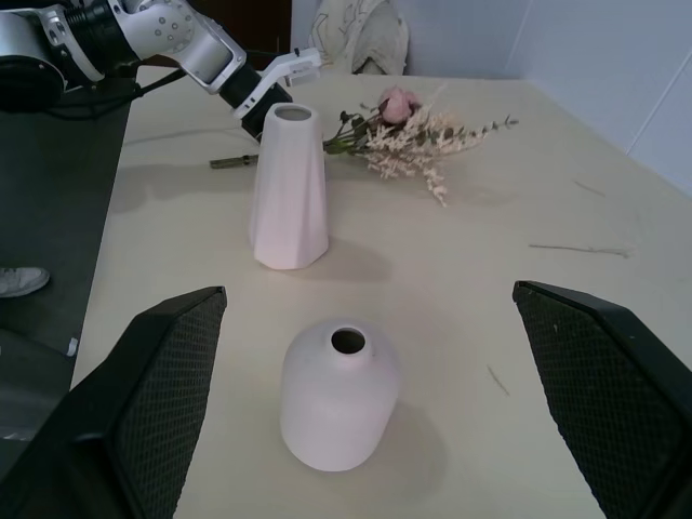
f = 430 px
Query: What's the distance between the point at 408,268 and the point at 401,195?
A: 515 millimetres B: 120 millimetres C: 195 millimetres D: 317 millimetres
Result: B
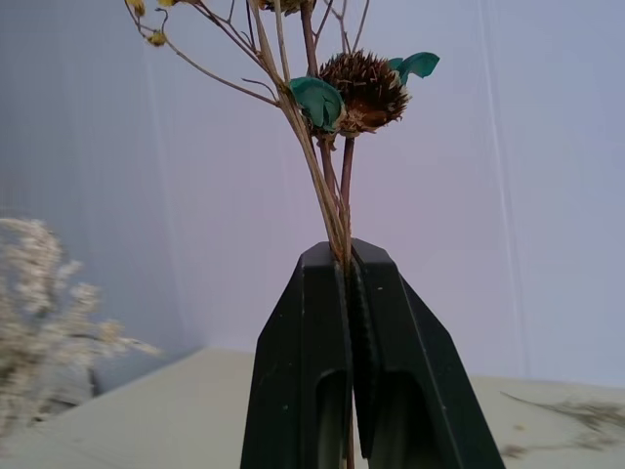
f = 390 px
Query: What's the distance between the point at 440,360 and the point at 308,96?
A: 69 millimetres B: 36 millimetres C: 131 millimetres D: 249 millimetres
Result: A
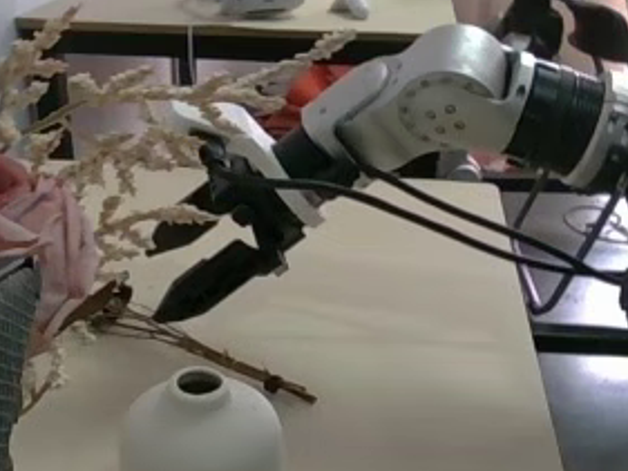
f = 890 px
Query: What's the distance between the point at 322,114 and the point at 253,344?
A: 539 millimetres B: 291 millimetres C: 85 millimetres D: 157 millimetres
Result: D
